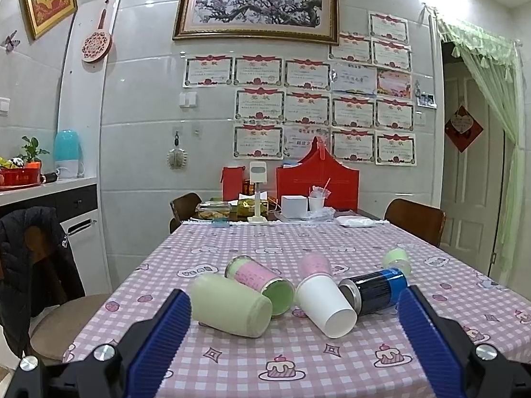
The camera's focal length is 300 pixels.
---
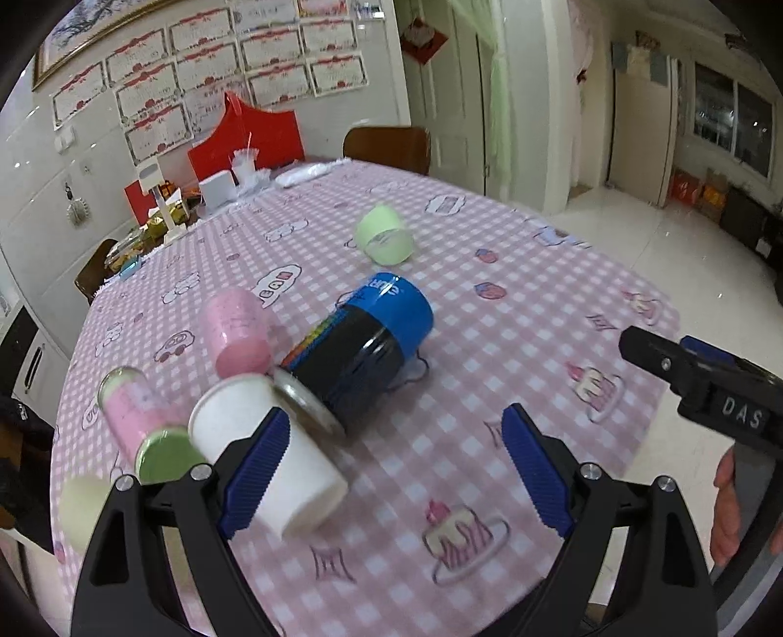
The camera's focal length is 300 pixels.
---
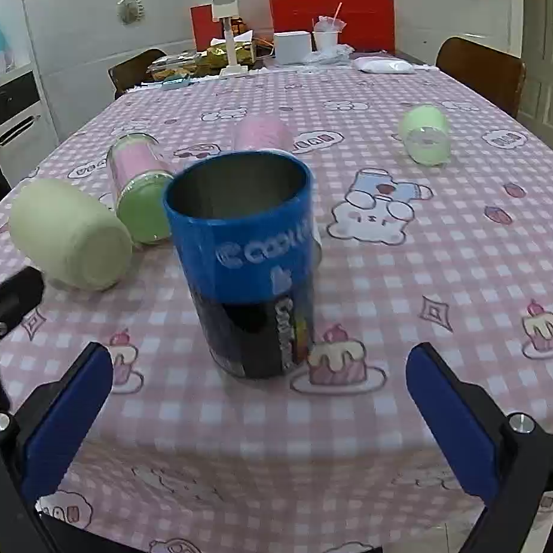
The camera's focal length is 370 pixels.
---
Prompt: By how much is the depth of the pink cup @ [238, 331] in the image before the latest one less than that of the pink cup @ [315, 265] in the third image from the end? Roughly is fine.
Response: 32 cm

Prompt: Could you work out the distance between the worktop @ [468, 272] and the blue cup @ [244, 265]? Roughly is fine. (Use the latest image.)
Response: 19 cm

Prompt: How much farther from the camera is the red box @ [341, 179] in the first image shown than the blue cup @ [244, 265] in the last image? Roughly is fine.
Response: 131 cm

